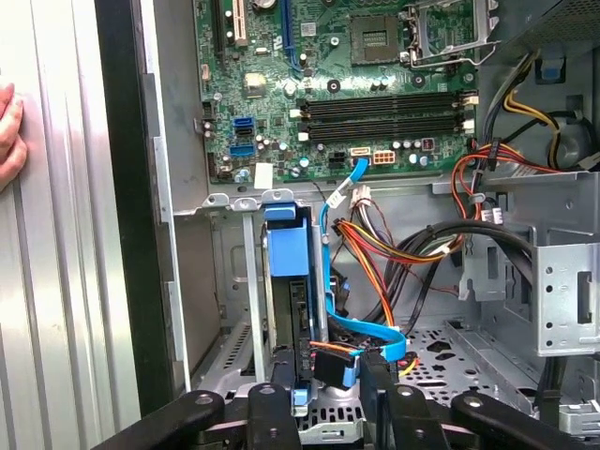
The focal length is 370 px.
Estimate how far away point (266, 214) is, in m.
0.203
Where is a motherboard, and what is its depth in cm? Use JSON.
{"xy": [311, 88], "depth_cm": 33.8}
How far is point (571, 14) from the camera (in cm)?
24.9
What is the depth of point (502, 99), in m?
0.318
